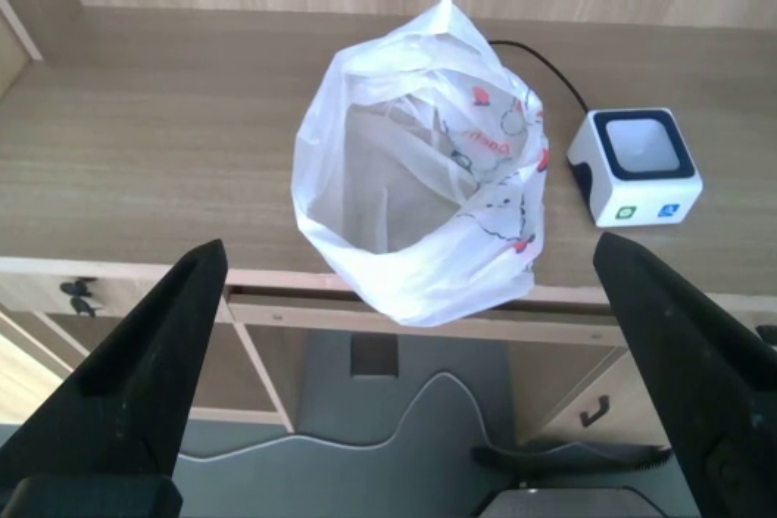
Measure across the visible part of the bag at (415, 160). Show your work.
True size ≈ 30.0 cm
Endpoints: (330, 65), (529, 288)
Size in the image = √((529 − 330)² + (288 − 65)²) = 299 px
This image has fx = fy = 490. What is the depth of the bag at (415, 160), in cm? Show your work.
Depth = focal length × true size ÷ size in the image = 490 × 30.0 ÷ 299 = 49.2 cm
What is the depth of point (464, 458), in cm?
104.9
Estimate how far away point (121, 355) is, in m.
0.090
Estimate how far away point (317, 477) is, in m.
1.028
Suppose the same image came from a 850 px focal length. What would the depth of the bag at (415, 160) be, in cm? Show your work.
Depth = focal length × true size ÷ size in the image = 850 × 30.0 ÷ 299 = 85.3 cm
